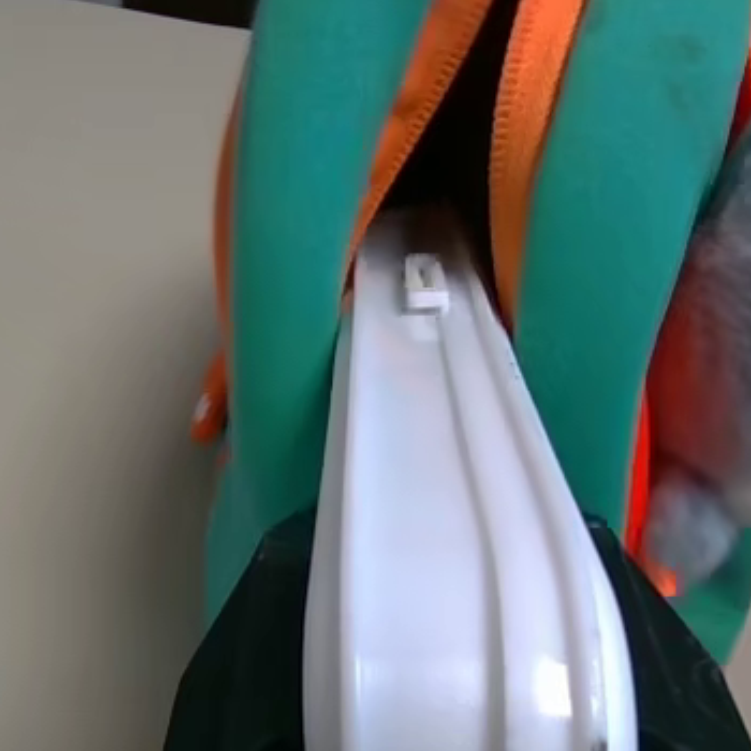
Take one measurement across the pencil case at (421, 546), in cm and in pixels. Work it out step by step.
Real span ≈ 2.8 cm
Endpoints: (314, 546), (593, 546)
Span in the image = 593 - 314 = 279 px
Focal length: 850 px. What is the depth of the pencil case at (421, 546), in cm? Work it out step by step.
Depth = focal length * real span / span in the image = 850 * 2.8 / 279 = 8.5 cm
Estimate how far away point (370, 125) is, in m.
0.130
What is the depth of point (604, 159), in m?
0.123
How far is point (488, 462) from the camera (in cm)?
9.2
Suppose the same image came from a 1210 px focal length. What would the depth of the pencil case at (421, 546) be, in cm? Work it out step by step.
Depth = focal length * real span / span in the image = 1210 * 2.8 / 279 = 12.1 cm
